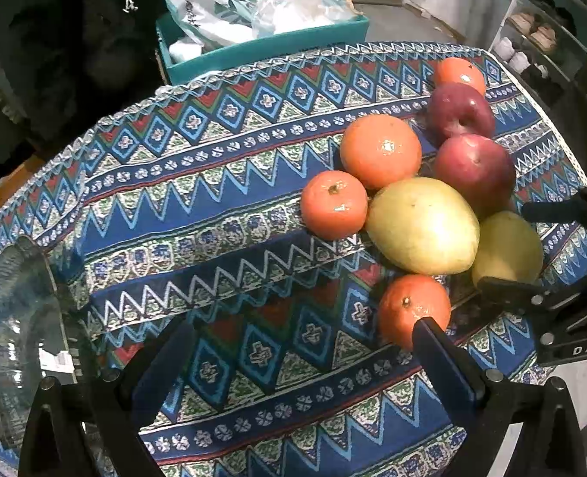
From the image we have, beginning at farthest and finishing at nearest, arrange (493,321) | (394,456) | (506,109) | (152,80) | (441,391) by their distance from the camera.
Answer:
1. (152,80)
2. (506,109)
3. (493,321)
4. (394,456)
5. (441,391)

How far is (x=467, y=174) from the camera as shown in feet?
0.517

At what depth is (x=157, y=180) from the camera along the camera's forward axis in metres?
0.195

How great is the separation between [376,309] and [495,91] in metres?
0.361

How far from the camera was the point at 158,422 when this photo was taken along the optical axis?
121 mm

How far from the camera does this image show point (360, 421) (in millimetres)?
136

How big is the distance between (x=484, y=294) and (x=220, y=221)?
190 mm

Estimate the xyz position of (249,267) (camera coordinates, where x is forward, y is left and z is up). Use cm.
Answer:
(17.9, 3.0, -2.0)

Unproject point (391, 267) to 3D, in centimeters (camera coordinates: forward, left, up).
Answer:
(18.4, -7.2, -2.1)

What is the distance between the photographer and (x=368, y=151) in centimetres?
16.9

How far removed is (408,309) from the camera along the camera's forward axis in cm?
13.1

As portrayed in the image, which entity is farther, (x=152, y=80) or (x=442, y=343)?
(x=152, y=80)

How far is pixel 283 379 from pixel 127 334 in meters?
0.107

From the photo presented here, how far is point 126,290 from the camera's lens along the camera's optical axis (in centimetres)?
15.3

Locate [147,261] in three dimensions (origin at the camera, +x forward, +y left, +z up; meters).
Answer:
(0.166, 0.103, -0.016)

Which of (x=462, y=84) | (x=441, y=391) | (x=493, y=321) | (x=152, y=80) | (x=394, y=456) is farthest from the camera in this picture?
(x=152, y=80)

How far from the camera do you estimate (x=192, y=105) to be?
8.63 inches

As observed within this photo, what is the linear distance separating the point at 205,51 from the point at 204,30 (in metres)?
0.042

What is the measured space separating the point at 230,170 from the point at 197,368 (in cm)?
15.0

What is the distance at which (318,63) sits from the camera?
0.767 feet

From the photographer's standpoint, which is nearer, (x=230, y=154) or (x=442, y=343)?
(x=442, y=343)

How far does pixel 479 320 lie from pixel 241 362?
0.174 m

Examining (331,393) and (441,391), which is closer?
(441,391)
